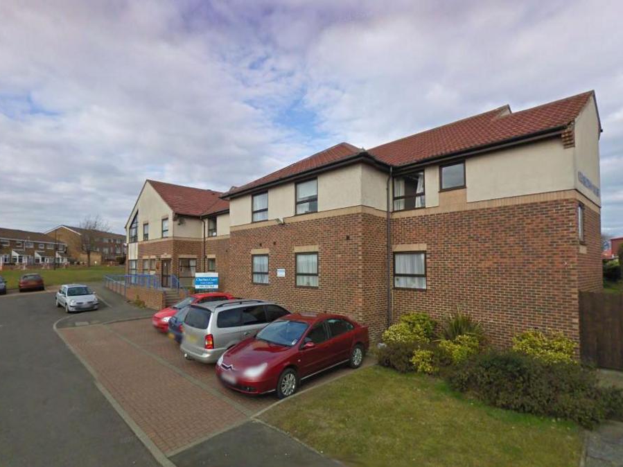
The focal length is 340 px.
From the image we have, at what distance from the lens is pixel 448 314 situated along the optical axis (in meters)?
9.72

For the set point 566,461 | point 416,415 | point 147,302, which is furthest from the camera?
point 147,302

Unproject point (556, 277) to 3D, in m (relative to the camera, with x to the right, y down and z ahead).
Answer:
(5.97, 1.07, 7.82)

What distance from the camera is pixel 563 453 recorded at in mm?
4358

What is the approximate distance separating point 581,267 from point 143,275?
2170 centimetres

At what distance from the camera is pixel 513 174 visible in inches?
344

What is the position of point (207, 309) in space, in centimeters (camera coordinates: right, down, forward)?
(-259, 193, 895)

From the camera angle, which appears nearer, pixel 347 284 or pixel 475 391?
pixel 475 391

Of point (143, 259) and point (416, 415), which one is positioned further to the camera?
point (143, 259)

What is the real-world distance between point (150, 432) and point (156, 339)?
730 centimetres

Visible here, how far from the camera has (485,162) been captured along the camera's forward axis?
30.5 ft

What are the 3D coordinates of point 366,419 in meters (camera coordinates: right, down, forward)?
(0.93, 3.10, 5.63)

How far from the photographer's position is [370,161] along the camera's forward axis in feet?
36.2

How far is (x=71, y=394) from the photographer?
293 inches

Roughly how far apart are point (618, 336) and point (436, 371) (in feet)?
14.2

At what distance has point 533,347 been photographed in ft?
25.1

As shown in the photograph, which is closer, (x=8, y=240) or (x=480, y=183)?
(x=480, y=183)

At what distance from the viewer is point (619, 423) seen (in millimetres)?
5137

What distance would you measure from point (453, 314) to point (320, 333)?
433 cm

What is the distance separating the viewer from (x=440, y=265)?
33.1ft

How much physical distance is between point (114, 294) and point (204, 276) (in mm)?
13130

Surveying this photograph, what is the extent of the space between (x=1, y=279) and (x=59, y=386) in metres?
26.8

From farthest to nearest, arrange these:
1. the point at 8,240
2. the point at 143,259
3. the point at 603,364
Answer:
the point at 8,240, the point at 143,259, the point at 603,364
